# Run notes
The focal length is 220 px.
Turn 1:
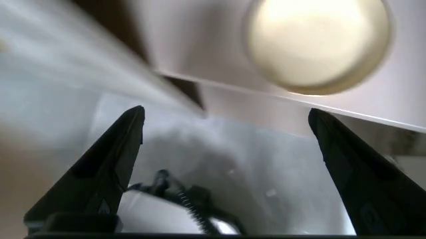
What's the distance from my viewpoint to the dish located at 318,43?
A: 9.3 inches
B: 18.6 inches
A

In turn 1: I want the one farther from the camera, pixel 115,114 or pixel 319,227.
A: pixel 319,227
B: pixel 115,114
B

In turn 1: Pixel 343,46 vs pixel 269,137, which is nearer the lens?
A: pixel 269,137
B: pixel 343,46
B

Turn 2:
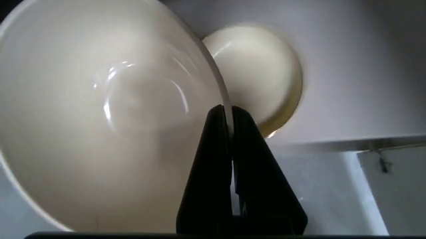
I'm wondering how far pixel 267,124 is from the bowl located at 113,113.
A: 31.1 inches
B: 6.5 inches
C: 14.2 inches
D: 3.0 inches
B

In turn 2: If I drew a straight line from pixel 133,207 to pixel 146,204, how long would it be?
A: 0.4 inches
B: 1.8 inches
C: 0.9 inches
A

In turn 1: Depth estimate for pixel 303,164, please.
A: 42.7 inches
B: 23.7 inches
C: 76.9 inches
B

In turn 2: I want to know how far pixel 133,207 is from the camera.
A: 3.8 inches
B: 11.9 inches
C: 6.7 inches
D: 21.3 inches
C

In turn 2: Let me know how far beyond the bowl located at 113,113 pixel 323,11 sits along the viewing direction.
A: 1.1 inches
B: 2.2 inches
B

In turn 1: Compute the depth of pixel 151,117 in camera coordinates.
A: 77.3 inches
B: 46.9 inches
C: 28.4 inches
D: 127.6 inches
C

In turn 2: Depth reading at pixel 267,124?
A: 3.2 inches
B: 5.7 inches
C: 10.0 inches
C

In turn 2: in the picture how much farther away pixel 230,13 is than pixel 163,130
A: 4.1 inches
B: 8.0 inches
A

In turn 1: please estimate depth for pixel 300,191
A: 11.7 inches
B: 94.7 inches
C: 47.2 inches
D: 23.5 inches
D

